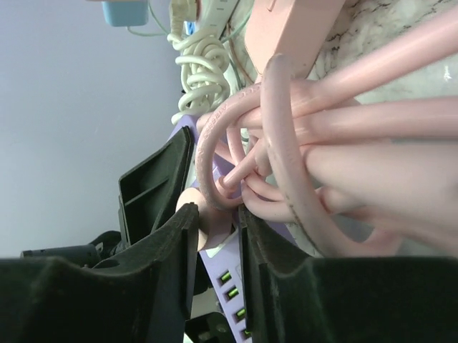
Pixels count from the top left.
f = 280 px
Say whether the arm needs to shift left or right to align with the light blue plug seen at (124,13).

left

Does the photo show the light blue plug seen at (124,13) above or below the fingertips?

above

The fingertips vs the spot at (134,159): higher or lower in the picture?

lower

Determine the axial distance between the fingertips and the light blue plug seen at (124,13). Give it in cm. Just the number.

20

